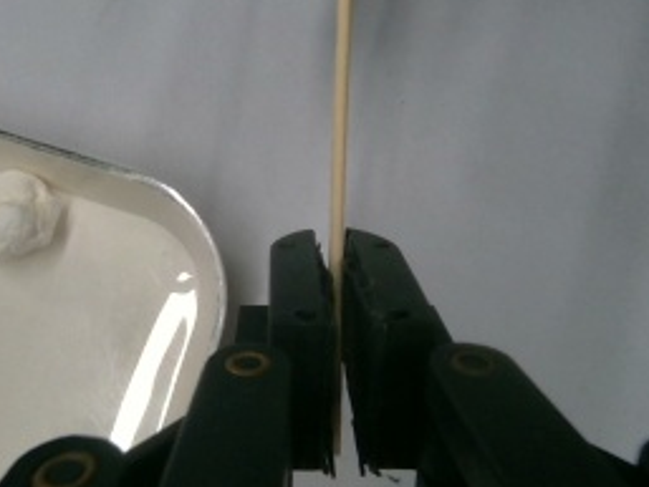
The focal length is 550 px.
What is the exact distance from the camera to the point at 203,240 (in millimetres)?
125

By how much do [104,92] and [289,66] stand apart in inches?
2.01

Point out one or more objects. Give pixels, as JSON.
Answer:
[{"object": "thin wooden skewer", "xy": [339, 94]}]

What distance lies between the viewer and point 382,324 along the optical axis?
0.077 metres

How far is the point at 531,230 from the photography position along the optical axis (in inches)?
5.68

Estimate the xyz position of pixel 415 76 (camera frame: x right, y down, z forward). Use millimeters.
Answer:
(23, -44, 148)

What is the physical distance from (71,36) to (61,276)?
6.7 cm

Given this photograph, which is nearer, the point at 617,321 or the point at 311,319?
the point at 311,319

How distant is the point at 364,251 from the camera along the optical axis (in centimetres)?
9.6

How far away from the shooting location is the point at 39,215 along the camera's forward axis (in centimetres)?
13.0

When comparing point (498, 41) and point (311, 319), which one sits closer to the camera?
point (311, 319)

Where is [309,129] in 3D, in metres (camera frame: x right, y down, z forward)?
(-0.004, -0.030, 0.146)

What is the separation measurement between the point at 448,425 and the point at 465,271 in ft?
0.268

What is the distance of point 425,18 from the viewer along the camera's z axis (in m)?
0.149

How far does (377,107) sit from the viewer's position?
0.147 meters

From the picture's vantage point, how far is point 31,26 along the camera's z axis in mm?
147

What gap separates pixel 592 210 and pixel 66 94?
0.142 meters
